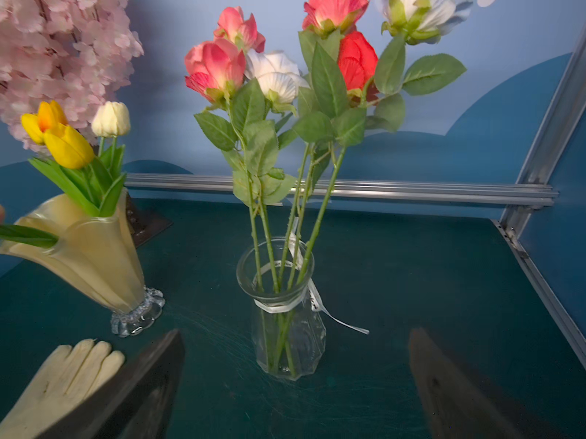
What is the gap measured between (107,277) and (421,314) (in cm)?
51.5

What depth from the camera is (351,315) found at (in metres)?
0.444

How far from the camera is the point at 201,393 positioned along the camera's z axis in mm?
372

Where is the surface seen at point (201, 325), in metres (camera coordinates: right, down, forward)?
(-0.168, 0.179, 0.455)

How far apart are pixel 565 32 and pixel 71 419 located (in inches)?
27.38

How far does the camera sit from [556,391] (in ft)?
1.115

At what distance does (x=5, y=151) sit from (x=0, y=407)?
0.590m

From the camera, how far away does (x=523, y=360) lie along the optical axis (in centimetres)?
36.9

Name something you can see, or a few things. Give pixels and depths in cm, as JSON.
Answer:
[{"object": "vase", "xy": [288, 338], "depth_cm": 32.6}]

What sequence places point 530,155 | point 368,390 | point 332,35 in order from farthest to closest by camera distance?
point 530,155, point 368,390, point 332,35

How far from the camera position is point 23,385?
40.4cm

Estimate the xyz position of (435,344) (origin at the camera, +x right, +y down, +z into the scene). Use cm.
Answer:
(4.6, 3.8, 8.2)

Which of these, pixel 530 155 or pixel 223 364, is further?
pixel 530 155

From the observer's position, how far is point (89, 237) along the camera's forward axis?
0.329 meters

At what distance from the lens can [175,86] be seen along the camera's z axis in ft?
1.945

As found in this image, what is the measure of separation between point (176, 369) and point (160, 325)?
0.435m

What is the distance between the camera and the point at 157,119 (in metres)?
0.659

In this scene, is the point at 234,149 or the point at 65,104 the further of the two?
the point at 65,104
